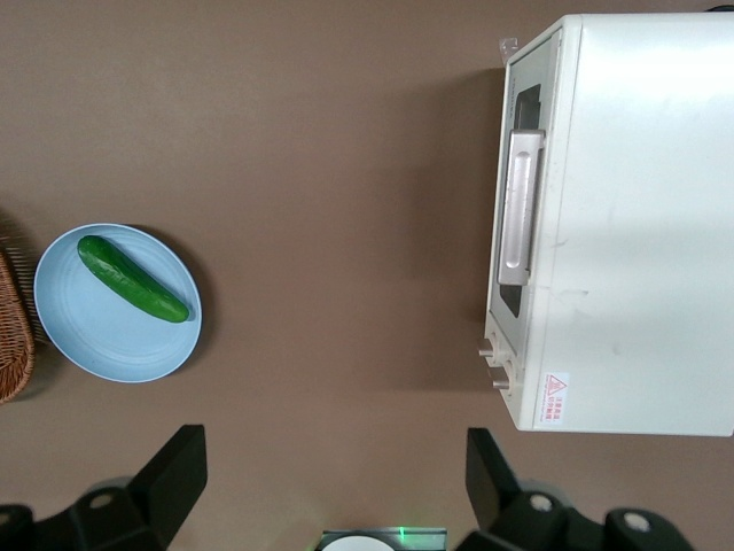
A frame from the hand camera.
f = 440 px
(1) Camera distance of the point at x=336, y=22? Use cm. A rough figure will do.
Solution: 51 cm.
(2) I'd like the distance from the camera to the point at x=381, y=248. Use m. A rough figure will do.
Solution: 0.59 m.
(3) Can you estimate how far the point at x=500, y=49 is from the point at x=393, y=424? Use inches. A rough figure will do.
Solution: 21 in.
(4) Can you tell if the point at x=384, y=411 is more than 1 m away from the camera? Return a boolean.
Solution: False
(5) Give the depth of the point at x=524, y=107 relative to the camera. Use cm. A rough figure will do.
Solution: 43 cm.
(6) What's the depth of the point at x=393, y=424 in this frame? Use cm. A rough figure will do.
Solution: 66 cm.
